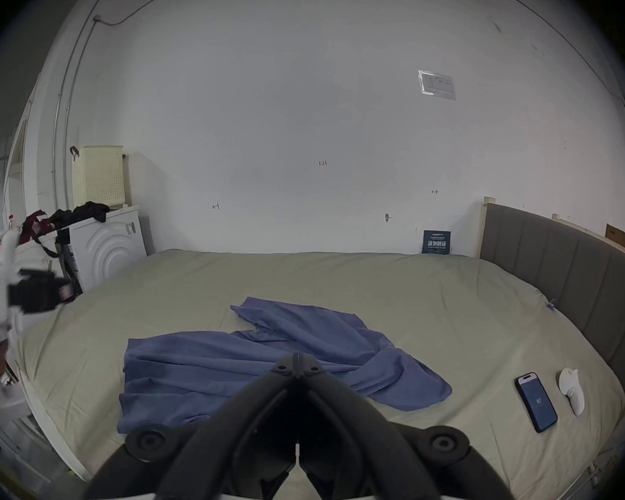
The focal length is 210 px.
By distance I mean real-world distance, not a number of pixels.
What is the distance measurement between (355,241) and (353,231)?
0.057 m

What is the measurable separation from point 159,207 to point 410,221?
161.1cm

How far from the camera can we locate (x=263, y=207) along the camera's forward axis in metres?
1.148

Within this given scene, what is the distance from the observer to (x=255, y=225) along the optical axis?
3.870 ft

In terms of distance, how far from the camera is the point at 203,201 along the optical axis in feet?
3.854

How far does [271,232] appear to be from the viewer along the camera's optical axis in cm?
118.0

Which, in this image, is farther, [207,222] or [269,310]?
[207,222]

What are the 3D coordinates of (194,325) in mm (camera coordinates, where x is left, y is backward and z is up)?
(321, -494, -203)

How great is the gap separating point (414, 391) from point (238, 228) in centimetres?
116.0

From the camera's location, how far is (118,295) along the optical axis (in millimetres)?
612

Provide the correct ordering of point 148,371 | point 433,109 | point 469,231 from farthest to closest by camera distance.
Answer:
point 469,231 > point 433,109 > point 148,371

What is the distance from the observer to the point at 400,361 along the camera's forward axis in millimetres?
330

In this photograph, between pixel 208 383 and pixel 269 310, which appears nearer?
pixel 208 383

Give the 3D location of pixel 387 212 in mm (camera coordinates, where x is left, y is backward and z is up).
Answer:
(-402, -1082, 205)

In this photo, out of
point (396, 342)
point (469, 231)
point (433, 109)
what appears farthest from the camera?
point (469, 231)

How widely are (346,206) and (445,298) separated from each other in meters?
0.682

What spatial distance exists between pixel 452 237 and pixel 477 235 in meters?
0.183

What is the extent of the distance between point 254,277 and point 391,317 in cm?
52.6

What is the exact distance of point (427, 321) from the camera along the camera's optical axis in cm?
49.5

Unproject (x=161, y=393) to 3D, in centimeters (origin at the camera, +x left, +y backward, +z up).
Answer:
(27.6, -26.3, -26.1)

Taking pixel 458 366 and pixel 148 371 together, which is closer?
pixel 148 371

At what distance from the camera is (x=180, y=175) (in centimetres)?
114.0

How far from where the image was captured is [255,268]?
89.2 centimetres
